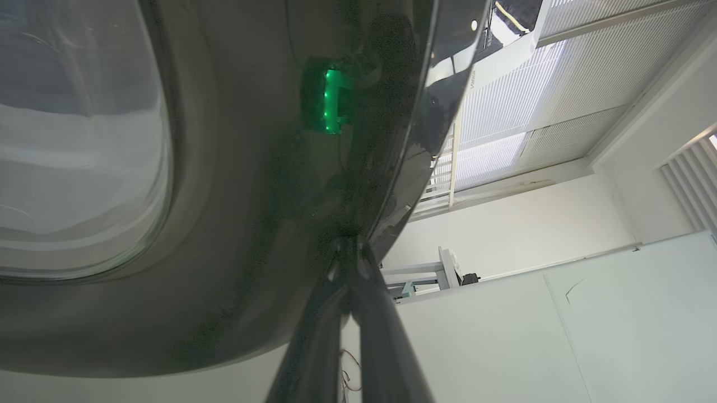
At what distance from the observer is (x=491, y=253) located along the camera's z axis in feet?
6.72

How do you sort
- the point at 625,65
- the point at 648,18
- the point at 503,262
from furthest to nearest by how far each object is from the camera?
1. the point at 503,262
2. the point at 625,65
3. the point at 648,18

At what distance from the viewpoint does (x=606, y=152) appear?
1983 millimetres

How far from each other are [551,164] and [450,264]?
1538 mm

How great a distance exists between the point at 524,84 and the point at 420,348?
1.40 m

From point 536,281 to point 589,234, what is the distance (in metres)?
1.26

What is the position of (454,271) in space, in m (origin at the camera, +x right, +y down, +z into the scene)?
(0.461, 0.368, 1.298)

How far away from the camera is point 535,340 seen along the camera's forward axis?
1060mm

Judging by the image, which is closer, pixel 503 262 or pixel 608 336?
pixel 608 336

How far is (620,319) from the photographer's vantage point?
1027mm

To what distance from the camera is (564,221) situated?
6.615ft

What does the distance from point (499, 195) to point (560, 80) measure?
95.8cm

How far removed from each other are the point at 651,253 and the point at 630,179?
113.8 centimetres

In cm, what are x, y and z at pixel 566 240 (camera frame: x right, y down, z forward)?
(153.2, 34.7, 197.0)

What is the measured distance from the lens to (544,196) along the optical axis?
6.910 feet

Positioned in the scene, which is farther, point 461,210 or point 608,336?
point 461,210

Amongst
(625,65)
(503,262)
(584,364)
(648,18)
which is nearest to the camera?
(584,364)

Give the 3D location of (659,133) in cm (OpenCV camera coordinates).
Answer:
(187.9, -37.6, 160.7)

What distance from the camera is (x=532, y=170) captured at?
2206mm

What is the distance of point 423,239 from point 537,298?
112.0 centimetres

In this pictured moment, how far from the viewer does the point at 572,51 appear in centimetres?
130.5

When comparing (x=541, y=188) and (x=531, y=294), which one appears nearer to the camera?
(x=531, y=294)

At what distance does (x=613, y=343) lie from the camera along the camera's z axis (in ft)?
3.30
